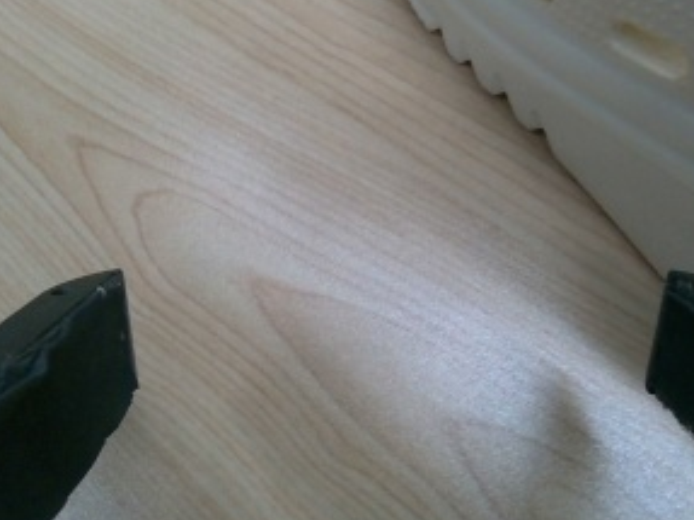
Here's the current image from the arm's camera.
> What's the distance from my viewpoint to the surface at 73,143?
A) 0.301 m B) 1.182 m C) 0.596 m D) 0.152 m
D
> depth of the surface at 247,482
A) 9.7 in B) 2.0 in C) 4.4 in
C
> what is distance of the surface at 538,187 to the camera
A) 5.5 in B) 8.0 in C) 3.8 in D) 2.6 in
A
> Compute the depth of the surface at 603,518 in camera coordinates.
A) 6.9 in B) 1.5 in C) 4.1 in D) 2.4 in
C
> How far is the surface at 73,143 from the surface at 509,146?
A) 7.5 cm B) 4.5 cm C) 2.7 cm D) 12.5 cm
D
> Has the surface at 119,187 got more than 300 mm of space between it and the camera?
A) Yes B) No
B
